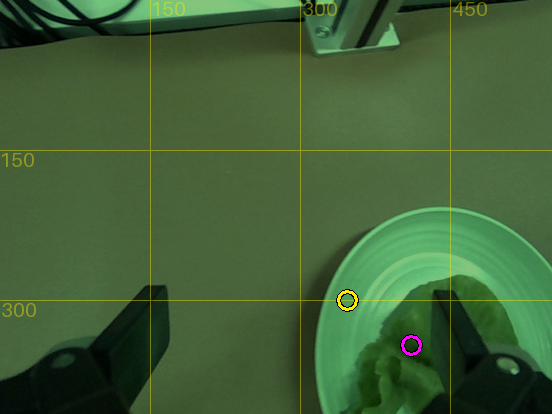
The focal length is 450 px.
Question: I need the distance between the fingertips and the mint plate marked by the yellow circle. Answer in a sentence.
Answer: The mint plate marked by the yellow circle is located 148 mm from the end effector's fingertips.

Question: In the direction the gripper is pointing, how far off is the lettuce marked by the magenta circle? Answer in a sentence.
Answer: Along the tool axis, the lettuce marked by the magenta circle sits beyond the tool tip by 126 mm.

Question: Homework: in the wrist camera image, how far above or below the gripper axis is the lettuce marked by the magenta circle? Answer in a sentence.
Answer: Aligning the fingers with the lettuce marked by the magenta circle, as seen in the wrist camera, takes a vertical move of 85 mm down.

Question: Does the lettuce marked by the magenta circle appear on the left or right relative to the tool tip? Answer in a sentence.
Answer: To line up with the lettuce marked by the magenta circle, the gripper must shift right.

